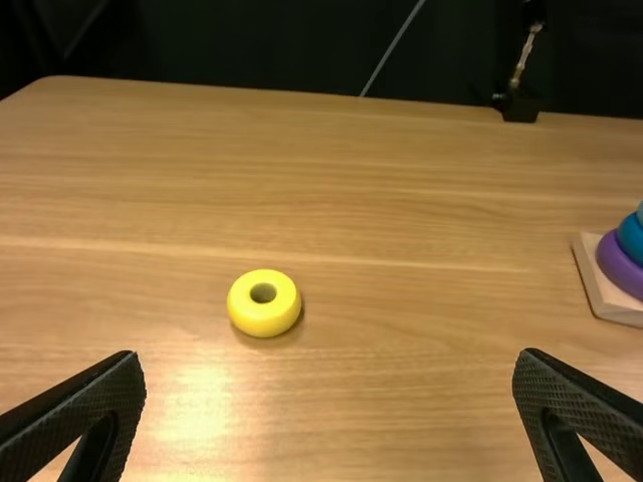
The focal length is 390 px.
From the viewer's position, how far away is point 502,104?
0.560 meters

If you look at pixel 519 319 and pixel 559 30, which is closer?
pixel 519 319

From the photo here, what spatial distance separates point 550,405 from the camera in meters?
0.069

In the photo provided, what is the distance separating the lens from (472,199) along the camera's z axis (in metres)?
0.395

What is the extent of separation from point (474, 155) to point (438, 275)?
0.733ft

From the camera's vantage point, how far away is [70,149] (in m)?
0.414

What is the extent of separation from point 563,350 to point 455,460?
11.6 cm

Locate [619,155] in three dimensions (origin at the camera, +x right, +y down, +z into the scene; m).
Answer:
(0.378, -0.108, 0.499)

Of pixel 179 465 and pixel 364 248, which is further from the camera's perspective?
pixel 364 248

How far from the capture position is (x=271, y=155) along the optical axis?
43.4 centimetres

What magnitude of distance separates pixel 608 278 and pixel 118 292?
0.357 metres

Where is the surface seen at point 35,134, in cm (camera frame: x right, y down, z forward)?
(-32.2, -11.7, 43.2)

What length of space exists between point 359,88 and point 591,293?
480 millimetres

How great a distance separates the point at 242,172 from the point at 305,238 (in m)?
0.119

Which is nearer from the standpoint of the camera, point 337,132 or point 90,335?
point 90,335

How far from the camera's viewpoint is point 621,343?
0.887 feet

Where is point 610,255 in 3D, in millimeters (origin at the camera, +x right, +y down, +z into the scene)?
(213, 12, 291)

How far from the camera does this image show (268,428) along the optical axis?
0.210 meters

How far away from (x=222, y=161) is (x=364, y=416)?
29.9 cm

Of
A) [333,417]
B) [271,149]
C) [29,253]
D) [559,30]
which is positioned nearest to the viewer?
[333,417]

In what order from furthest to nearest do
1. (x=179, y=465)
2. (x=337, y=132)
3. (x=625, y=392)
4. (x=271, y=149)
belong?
(x=337, y=132)
(x=271, y=149)
(x=625, y=392)
(x=179, y=465)

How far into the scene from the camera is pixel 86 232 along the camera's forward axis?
31.8 centimetres

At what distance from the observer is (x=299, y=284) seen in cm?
29.2
